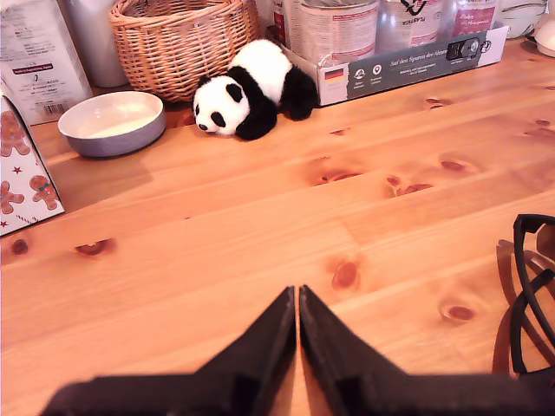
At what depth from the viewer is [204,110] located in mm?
439

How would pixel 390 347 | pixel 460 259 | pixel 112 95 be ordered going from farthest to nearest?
pixel 112 95 > pixel 460 259 > pixel 390 347

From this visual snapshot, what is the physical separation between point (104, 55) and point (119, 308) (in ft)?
1.31

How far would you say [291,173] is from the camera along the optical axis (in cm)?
38.1

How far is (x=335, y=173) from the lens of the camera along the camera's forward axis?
1.231 feet

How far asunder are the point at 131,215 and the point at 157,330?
12.9 cm

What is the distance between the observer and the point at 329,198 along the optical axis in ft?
1.15

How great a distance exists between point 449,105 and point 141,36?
36.7cm

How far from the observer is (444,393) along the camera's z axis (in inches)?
2.12

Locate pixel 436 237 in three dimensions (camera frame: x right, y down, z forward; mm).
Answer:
(120, 20, 308)

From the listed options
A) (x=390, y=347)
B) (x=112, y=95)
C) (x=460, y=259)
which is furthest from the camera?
(x=112, y=95)

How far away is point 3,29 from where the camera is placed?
0.44 meters

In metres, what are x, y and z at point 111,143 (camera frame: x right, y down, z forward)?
(-0.181, -0.073, 0.414)

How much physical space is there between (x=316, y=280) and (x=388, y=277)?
0.173ft

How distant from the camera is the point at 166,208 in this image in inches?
14.23

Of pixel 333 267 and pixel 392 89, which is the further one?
pixel 392 89

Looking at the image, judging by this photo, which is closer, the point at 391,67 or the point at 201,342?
the point at 201,342

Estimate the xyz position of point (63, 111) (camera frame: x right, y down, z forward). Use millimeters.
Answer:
(-286, -132, 514)

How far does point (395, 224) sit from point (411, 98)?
0.21 metres

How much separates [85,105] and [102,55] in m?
0.11

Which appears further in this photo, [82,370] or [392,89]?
[392,89]

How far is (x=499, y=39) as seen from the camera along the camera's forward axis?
52.3cm

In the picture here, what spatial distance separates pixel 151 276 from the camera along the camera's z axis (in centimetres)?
30.5
